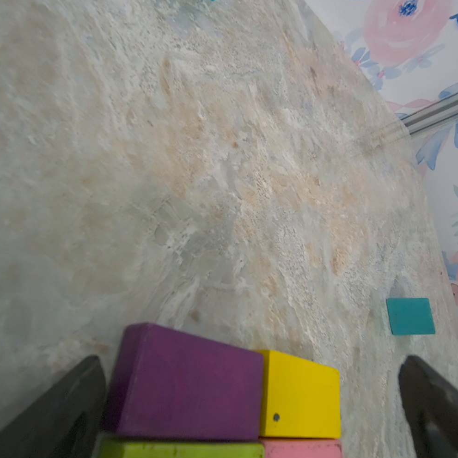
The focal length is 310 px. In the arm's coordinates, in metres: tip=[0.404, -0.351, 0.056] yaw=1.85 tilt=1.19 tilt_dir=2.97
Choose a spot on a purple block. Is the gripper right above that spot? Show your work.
Purple block: at (186, 382)
Where the gripper would land: (198, 369)
Gap right in the picture ≈ -0.004 m
Gap up in the picture ≈ -0.004 m
Picture right, in the arm's axes = (cos(yaw), sin(yaw)) = (cos(1.85), sin(1.85)) = (-0.276, 0.961)
Picture up, in the arm's axes = (-sin(yaw), cos(yaw)) = (-0.961, -0.276)
Move = gap right · picture right + gap up · picture up = -0.004 · (-0.276, 0.961) + (-0.004) · (-0.961, -0.276) = (0.005, -0.003) m
Goal = tip + move = (0.404, -0.351) + (0.005, -0.003) = (0.409, -0.354) m
Length of the move = √(0.005² + (-0.003)²) = 0.006 m
Lined up (within 0.02 m)? 0.006 < 0.02, so yes
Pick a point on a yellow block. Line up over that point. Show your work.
Yellow block: at (298, 394)
Where the gripper would land: (198, 369)
Gap right in the picture ≈ 0.061 m
Gap up in the picture ≈ -0.009 m
Picture right, in the arm's axes = (cos(yaw), sin(yaw)) = (cos(1.85), sin(1.85)) = (-0.276, 0.961)
Picture up, in the arm's axes = (-sin(yaw), cos(yaw)) = (-0.961, -0.276)
Move = gap right · picture right + gap up · picture up = 0.061 · (-0.276, 0.961) + (-0.009) · (-0.961, -0.276) = (-0.008, 0.061) m
Goal = tip + move = (0.404, -0.351) + (-0.008, 0.061) = (0.396, -0.290) m
Length of the move = √((-0.008)² + 0.061²) = 0.062 m
Lined up to begin with (within 0.02 m)? 0.062 ≥ 0.02, so no
